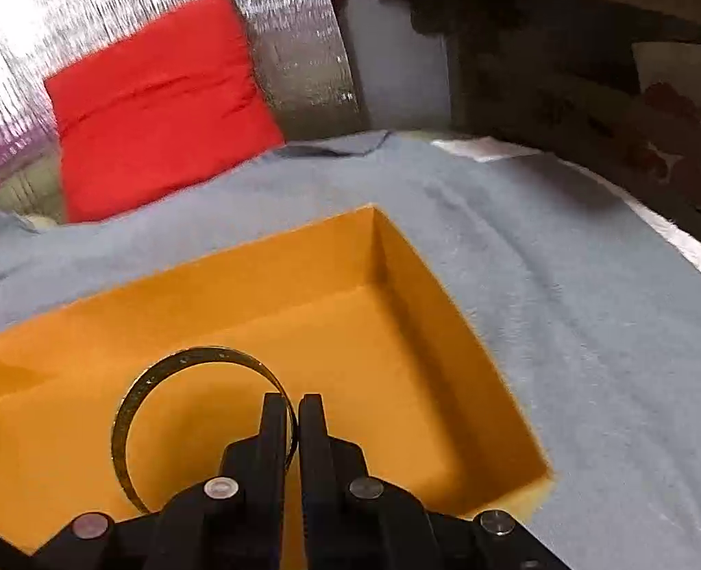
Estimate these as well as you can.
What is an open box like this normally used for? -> Holding or storing things
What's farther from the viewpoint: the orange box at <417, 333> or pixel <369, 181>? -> Pixel <369, 181>
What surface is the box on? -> The box is on a grey cloth.
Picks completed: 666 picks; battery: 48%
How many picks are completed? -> 666 picks have been completed.
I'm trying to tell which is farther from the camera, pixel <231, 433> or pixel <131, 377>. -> Pixel <131, 377>
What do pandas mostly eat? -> Bamboo
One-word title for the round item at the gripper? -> Ring
